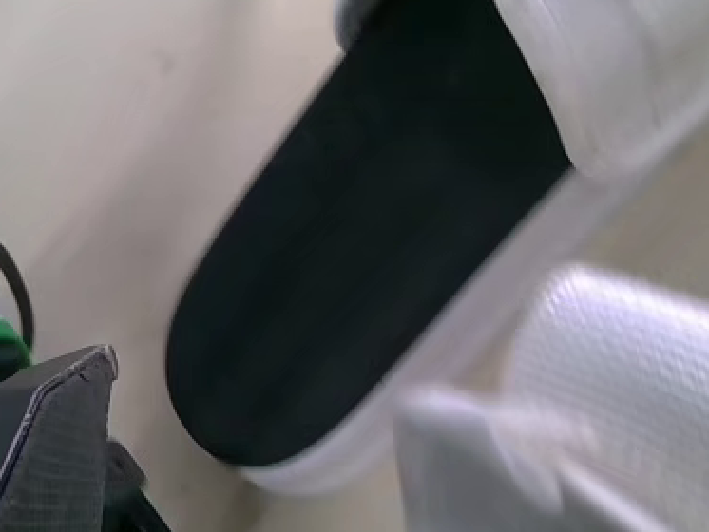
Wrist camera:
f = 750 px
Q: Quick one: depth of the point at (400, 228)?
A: 0.182 m
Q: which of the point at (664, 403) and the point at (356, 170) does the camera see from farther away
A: the point at (356, 170)
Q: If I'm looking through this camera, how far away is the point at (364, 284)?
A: 0.182 m
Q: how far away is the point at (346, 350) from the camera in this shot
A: 0.177 m
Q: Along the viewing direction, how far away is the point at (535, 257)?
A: 0.170 m
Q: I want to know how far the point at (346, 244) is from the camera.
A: 0.189 m
